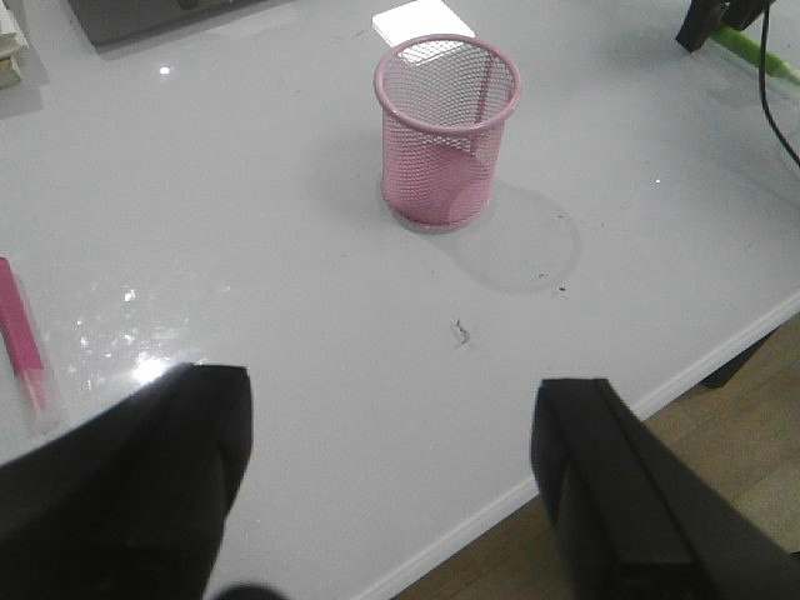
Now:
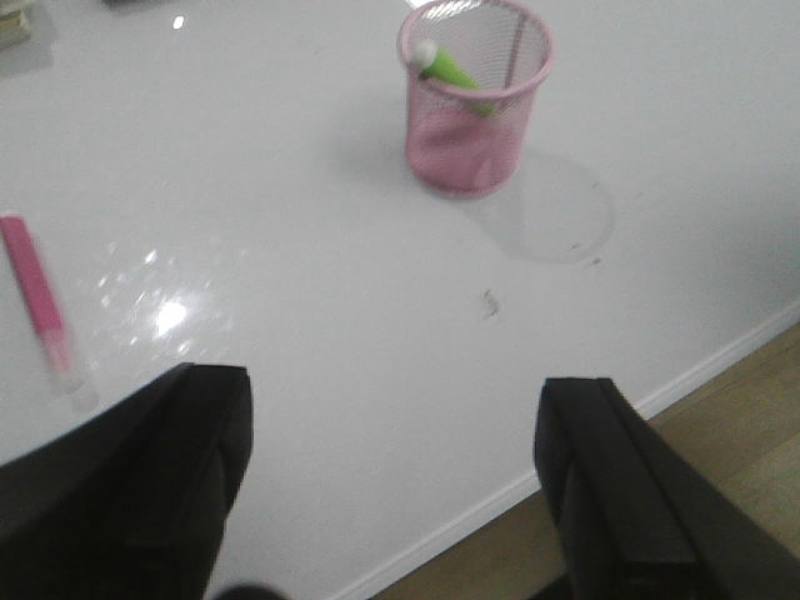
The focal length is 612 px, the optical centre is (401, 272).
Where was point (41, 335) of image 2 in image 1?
[19, 376]
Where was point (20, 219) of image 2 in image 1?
[5, 260]
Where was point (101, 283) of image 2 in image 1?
[81, 322]
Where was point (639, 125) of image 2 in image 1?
[603, 160]
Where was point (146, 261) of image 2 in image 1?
[126, 300]
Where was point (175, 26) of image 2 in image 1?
[162, 72]
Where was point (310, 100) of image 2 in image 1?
[287, 141]
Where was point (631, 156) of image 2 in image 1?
[596, 189]
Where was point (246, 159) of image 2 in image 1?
[225, 198]
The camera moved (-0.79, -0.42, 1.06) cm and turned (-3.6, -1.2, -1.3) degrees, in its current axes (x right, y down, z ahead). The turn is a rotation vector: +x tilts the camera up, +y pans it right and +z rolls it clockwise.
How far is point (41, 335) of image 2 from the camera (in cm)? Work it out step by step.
Same point in image 1: (19, 376)
Lens distortion: small
Without the rotation = (19, 376) rotated by (3.6, 1.2, 1.3) degrees = (38, 327)
Shift in y = 327 - 335 = -8 px, too small to triangulate
Estimated depth: about 35.4 cm
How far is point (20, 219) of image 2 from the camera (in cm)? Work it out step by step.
Same point in image 1: (5, 260)
Lens distortion: small
Without the rotation = (5, 260) rotated by (3.6, 1.2, 1.3) degrees = (22, 213)
Shift in y = 213 - 219 = -6 px, too small to triangulate
Estimated depth: about 39.0 cm
